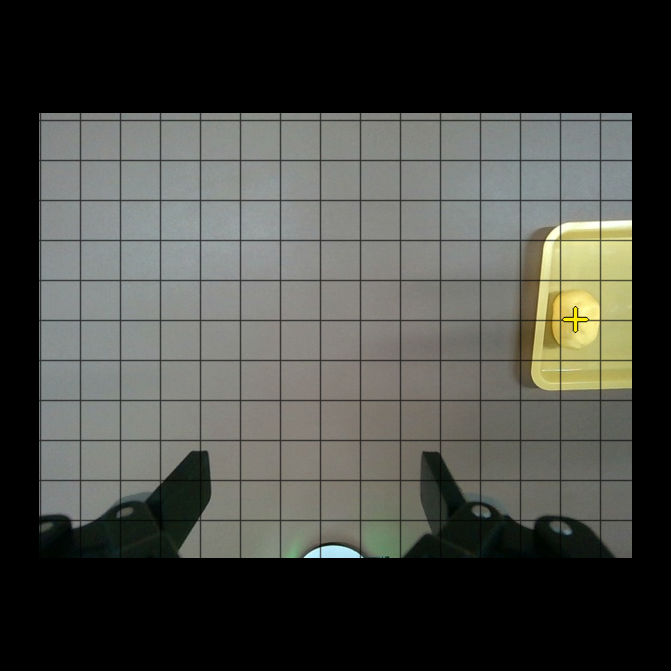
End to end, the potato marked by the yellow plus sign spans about 3.5 inches.
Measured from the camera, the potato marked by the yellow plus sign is 20.9 inches away.
